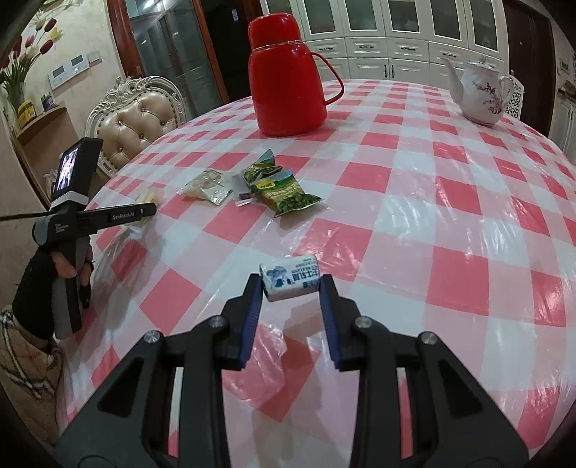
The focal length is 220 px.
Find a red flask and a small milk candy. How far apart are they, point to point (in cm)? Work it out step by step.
Red flask: pixel (286, 79), depth ≈ 29.7 cm
Small milk candy: pixel (290, 282), depth ≈ 11.7 cm
Offset across the image ≈ 26.2 cm
Depth offset = 29.7 - 11.7 = 18.0 cm
Straight-line distance = √(offset across the image² + depth offset²) = √(26.2² + 18.0²) = 31.8 cm
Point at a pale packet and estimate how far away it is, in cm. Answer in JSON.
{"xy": [209, 185], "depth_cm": 26.5}
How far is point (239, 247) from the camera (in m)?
0.198
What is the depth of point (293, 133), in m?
0.356
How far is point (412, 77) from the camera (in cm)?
131.4
